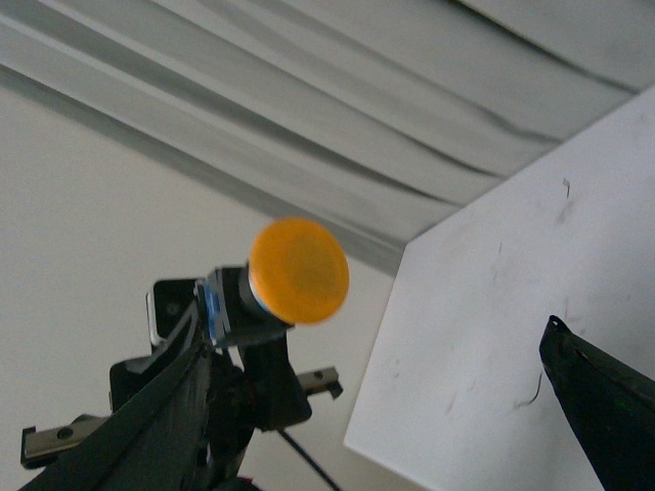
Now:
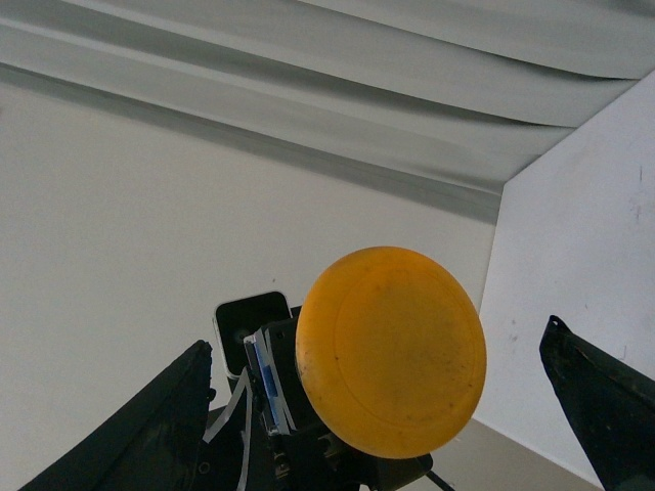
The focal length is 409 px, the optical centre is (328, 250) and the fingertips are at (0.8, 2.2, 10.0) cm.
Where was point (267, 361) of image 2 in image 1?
[216, 291]
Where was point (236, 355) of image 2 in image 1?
[166, 323]
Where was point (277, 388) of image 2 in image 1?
[221, 306]
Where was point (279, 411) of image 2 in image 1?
[218, 323]
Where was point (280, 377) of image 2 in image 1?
[225, 298]
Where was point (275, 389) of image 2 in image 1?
[219, 307]
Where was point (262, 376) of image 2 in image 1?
[207, 305]
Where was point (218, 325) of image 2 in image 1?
[154, 298]
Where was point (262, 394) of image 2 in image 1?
[205, 318]
